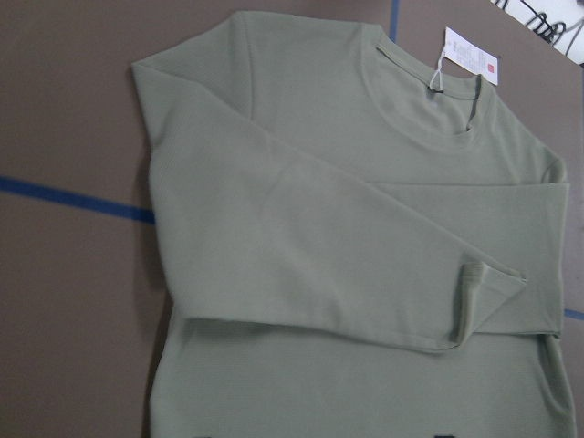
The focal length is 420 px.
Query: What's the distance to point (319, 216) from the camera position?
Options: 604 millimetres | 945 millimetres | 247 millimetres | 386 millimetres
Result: 386 millimetres
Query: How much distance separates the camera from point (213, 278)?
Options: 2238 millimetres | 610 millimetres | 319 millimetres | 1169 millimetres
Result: 319 millimetres
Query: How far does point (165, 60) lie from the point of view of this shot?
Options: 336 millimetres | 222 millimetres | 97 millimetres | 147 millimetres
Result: 336 millimetres
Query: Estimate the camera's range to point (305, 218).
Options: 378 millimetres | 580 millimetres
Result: 378 millimetres
